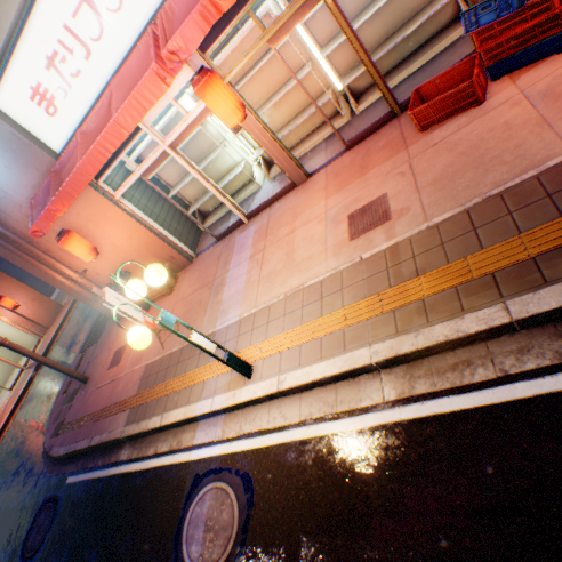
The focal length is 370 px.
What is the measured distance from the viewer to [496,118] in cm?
513

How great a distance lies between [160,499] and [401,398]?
13.5ft

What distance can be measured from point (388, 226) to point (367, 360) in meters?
2.05

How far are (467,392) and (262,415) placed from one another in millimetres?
2649

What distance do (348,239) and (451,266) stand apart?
1816mm

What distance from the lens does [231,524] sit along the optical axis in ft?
14.1

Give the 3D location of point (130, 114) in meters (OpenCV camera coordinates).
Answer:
(-2.45, -2.68, 5.91)

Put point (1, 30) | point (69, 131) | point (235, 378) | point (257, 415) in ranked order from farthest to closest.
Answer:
point (69, 131)
point (1, 30)
point (235, 378)
point (257, 415)

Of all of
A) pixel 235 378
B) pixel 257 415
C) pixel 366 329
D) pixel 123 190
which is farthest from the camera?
pixel 123 190

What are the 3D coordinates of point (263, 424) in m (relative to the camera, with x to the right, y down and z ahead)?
(-0.26, 1.97, 4.90)

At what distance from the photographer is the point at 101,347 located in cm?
1098

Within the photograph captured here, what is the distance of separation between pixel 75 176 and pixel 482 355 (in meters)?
7.18

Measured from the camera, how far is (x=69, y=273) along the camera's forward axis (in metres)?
9.80

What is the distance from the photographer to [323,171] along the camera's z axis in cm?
758

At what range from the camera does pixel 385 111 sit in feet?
23.9

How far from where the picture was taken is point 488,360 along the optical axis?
11.6 feet

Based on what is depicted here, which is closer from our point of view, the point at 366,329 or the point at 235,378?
the point at 366,329

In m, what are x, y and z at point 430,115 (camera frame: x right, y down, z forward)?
(2.21, -2.46, 5.82)

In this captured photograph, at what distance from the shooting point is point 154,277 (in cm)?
431

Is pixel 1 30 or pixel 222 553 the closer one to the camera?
pixel 222 553

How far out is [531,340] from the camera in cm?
340

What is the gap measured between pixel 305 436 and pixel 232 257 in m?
4.74

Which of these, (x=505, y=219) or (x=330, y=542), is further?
(x=505, y=219)
